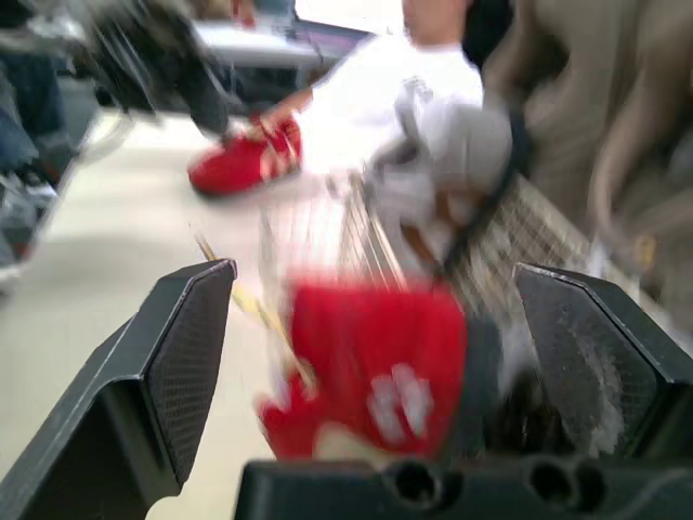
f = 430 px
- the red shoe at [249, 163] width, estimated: 6.2 cm.
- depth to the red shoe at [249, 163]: 50.9 cm.
